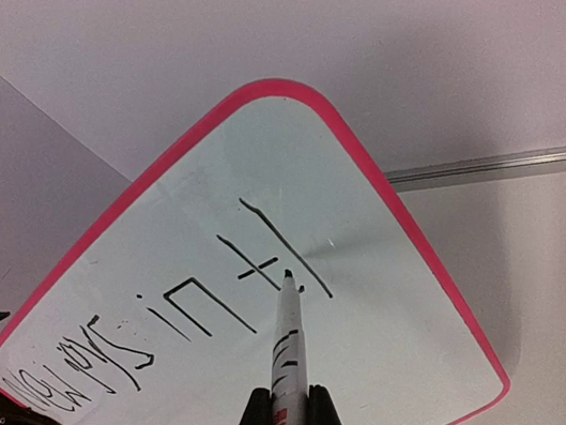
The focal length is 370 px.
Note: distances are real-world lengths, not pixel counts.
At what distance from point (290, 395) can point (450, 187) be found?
362mm

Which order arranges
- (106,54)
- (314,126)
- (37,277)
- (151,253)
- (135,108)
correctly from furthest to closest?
1. (37,277)
2. (135,108)
3. (106,54)
4. (151,253)
5. (314,126)

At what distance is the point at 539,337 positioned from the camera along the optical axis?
0.242m

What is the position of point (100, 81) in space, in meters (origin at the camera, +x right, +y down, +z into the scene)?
(-0.306, -0.218, 0.540)

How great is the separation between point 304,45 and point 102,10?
281mm

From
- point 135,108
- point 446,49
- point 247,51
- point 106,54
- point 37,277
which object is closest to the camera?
point 446,49

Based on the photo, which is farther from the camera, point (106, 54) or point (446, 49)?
point (106, 54)

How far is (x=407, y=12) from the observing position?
0.949 feet

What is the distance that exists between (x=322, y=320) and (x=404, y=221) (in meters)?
0.064

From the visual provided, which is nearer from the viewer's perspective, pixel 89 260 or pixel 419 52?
pixel 89 260

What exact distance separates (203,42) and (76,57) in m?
0.262

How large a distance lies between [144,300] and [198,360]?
0.050m

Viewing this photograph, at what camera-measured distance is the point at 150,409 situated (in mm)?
224

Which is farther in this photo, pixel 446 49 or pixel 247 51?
pixel 247 51

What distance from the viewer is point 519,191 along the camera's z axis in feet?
1.072

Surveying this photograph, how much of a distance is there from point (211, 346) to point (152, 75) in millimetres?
433

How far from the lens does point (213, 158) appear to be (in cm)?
13.2

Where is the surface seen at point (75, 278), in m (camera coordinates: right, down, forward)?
(-0.105, 0.033, 0.165)

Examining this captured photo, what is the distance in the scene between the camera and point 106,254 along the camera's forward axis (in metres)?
0.156

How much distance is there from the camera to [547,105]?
0.297 metres

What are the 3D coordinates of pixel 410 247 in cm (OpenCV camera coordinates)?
(5.4, 1.5, 15.1)

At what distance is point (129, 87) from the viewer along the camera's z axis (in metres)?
0.527

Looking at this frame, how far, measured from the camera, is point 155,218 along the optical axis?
0.146 meters
